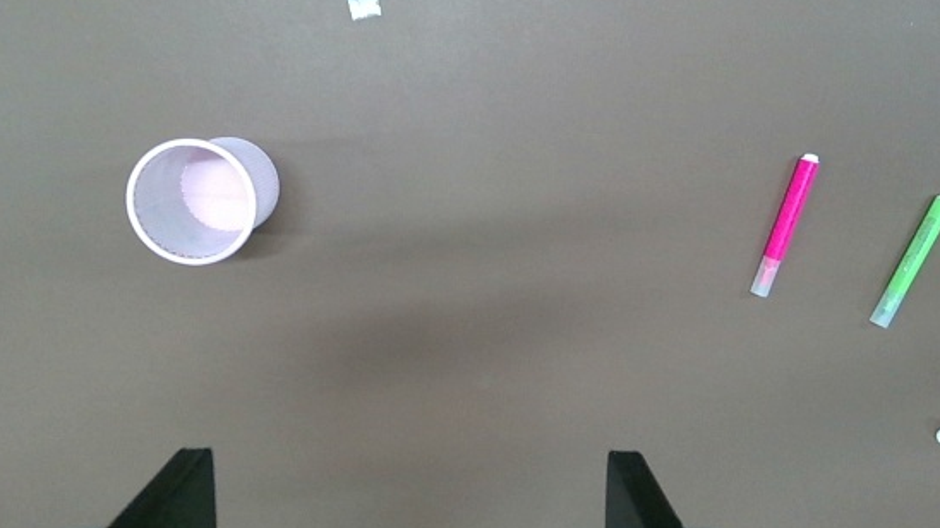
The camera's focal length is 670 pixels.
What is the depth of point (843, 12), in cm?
55.9
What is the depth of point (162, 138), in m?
0.549
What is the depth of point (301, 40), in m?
0.541
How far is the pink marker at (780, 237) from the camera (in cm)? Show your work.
Actual size ≈ 13.3 cm
Edges: (758, 295), (812, 154)
Size in the image = √((812 − 758)² + (295 − 154)²) = 151 px
Depth = focal length × actual size ÷ size in the image = 670 × 13.3 ÷ 151 = 59.0 cm
